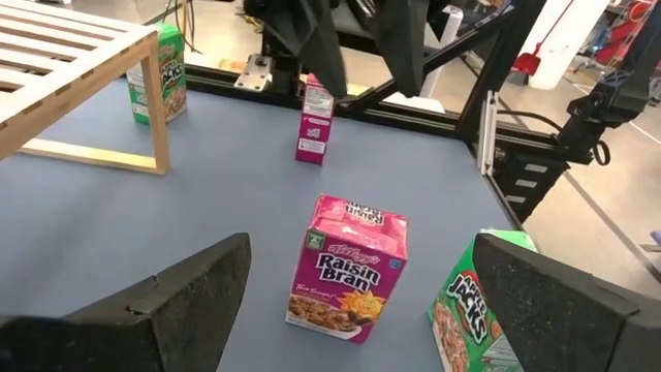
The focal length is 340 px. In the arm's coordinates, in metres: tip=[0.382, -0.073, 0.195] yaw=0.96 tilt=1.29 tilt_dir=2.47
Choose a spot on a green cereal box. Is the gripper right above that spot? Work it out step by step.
Green cereal box: at (471, 340)
Spot straight below the gripper: below the picture
Error right in the picture ≈ 0.129 m
Error up in the picture ≈ 0.061 m
Picture right, in the arm's axes = (cos(yaw), sin(yaw)) = (cos(0.96), sin(0.96)) = (0.574, 0.819)
Picture up, in the arm's axes = (-sin(yaw), cos(yaw)) = (-0.819, 0.574)
Move = error right · picture right + error up · picture up = 0.129 · (0.574, 0.819) + 0.061 · (-0.819, 0.574) = (0.024, 0.141) m
New position = tip + move = (0.382, -0.073) + (0.024, 0.141) = (0.406, 0.068) m
Distance to move = √(0.024² + 0.141²) = 0.143 m
Lined up (within 0.02 m)? 0.143 ≥ 0.02, so no
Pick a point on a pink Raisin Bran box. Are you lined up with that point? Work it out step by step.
Pink Raisin Bran box: at (352, 259)
Spot straight below the gripper: below the picture
Error right in the picture ≈ 0.023 m
Error up in the picture ≈ 0.080 m
Picture right, in the arm's axes = (cos(yaw), sin(yaw)) = (cos(0.96), sin(0.96)) = (0.574, 0.819)
Picture up, in the arm's axes = (-sin(yaw), cos(yaw)) = (-0.819, 0.574)
Move = error right · picture right + error up · picture up = 0.023 · (0.574, 0.819) + 0.080 · (-0.819, 0.574) = (-0.052, 0.065) m
New position = tip + move = (0.382, -0.073) + (-0.052, 0.065) = (0.330, -0.008) m
Distance to move = √((-0.052)² + 0.065²) = 0.083 m
Lined up (within 0.02 m)? 0.083 ≥ 0.02, so no
